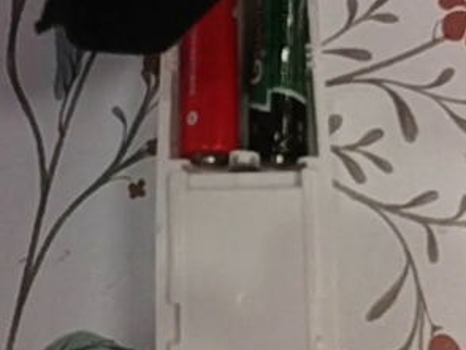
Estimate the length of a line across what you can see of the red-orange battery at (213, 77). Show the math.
True size ≈ 1.0 cm
Edges: (179, 77), (238, 77)
Size in the image = 238 - 179 = 59 px
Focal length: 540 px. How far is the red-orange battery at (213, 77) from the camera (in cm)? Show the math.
Depth = focal length × true size / size in the image = 540 × 1.0 / 59 = 9.2 cm
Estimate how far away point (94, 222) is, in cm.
10.7
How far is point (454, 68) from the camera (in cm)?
11.7
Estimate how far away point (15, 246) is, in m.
0.106
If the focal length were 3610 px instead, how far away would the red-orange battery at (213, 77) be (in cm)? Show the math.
Depth = focal length × true size / size in the image = 3610 × 1.0 / 59 = 61.2 cm
